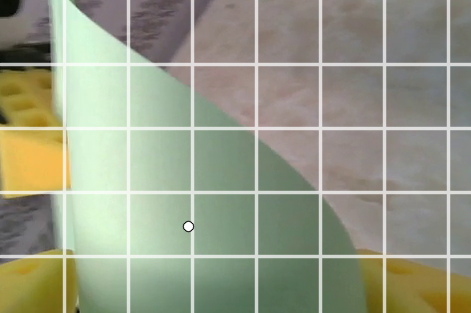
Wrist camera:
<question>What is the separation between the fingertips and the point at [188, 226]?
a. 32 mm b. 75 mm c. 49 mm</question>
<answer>a</answer>
